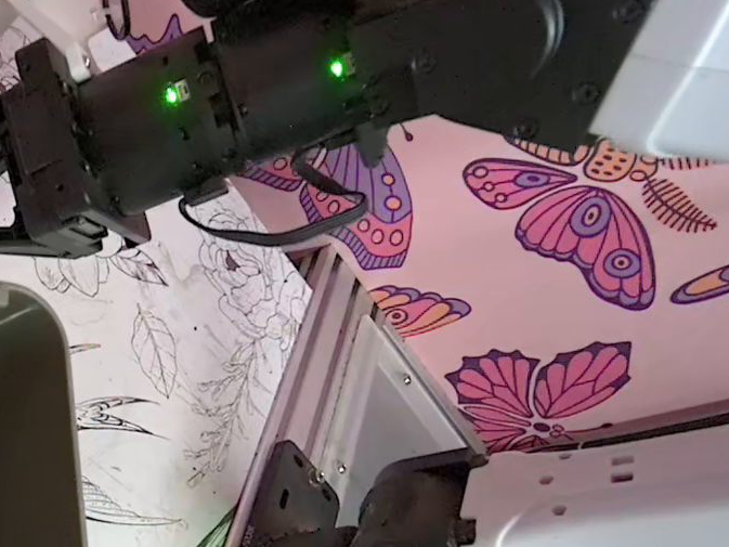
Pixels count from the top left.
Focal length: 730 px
depth check: point <192, 1> vs point <383, 346>, which is farther
Point <383, 346>.
What's farther from the viewpoint: point <680, 223> or point <169, 290>?
Point <680, 223>.
What distance is point <635, 322> from the camera at?
716 millimeters.
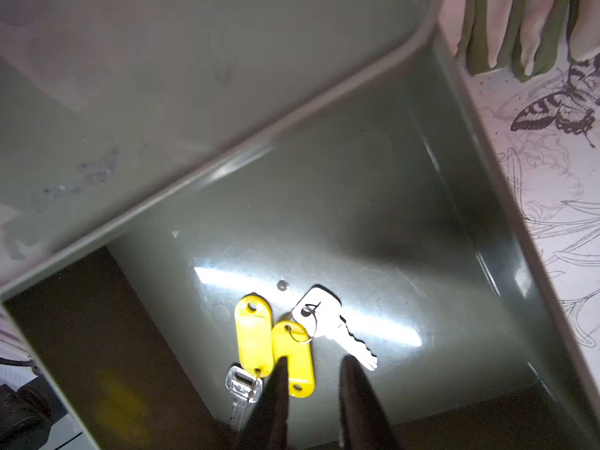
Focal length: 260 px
depth check: point <272, 58> vs point <98, 316>, which is farther
Point <98, 316>.
What's farther from the viewpoint: point <291, 86> or point <216, 317>?
Point <216, 317>.
What distance is point <193, 26> from the camera at?
74 millimeters.
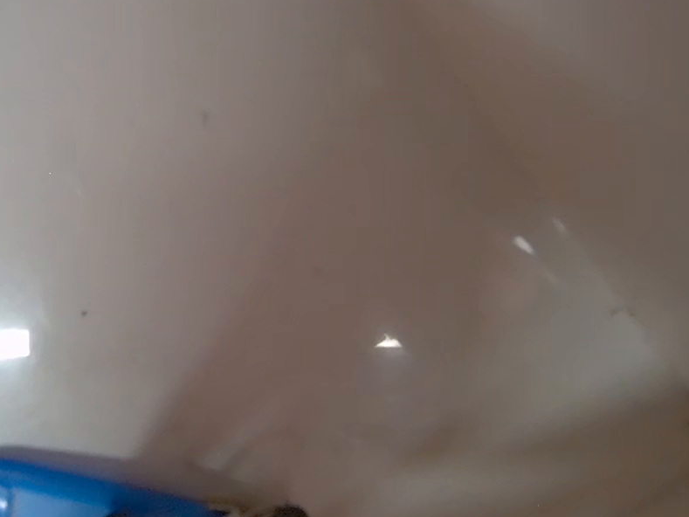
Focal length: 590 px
depth check: point <577, 333> vs point <31, 134>, which is farther
Point <577, 333>.
What distance is point <488, 161> from the camera at?
87 millimeters.
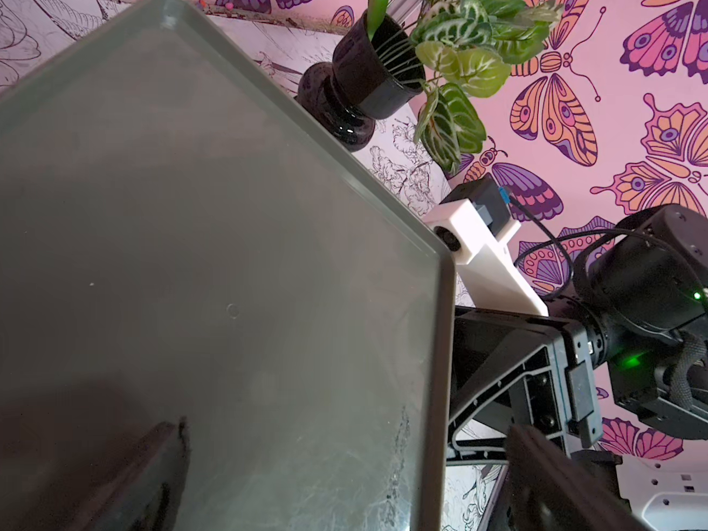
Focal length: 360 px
depth check: point <324, 135> vs point <598, 32>, which is farther
Point <598, 32>.
What distance is point <314, 496> from the camera at?
132 millimeters.
